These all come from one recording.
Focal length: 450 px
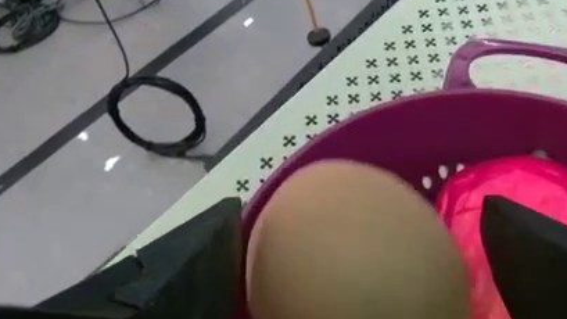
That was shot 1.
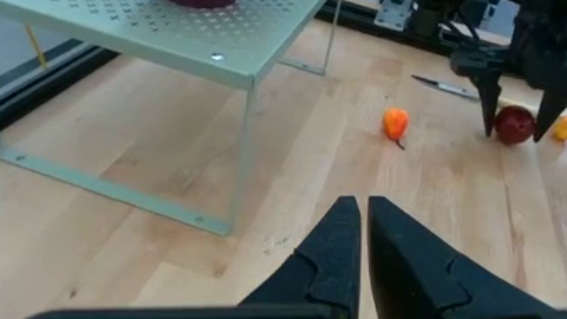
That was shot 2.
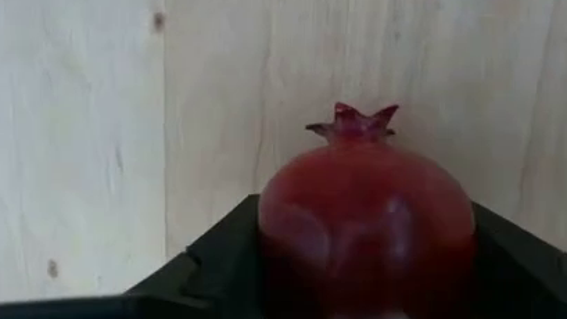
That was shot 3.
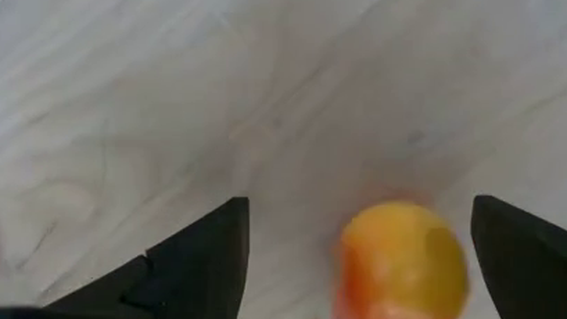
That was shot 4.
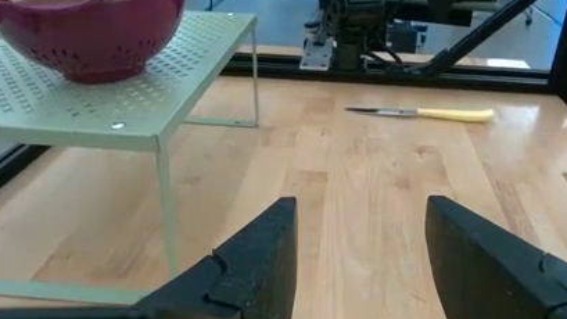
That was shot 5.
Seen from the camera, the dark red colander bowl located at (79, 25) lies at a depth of 29 cm.
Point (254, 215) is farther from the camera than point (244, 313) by 40 cm.
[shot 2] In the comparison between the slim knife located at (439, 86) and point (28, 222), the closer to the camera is point (28, 222).
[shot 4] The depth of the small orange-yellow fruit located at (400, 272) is 10 cm.
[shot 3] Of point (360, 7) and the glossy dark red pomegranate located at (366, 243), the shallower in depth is the glossy dark red pomegranate located at (366, 243).
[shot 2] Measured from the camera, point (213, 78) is 29 cm away.
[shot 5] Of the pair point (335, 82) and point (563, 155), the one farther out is point (335, 82).
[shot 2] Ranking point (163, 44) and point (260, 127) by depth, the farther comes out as point (260, 127).
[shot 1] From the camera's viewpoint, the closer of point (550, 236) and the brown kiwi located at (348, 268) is point (550, 236).
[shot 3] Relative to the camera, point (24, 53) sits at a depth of 13 cm.
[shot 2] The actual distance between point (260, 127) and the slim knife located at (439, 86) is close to 30 cm.
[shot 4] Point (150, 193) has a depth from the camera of 12 cm.
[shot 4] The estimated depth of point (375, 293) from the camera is 10 cm.
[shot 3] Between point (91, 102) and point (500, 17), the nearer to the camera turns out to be point (500, 17).
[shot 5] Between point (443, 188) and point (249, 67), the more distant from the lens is point (249, 67).
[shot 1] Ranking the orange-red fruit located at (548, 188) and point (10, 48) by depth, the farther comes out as point (10, 48).
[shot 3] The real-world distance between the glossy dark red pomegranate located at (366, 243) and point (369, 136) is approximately 3 cm.
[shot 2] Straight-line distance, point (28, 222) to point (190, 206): 12 cm.
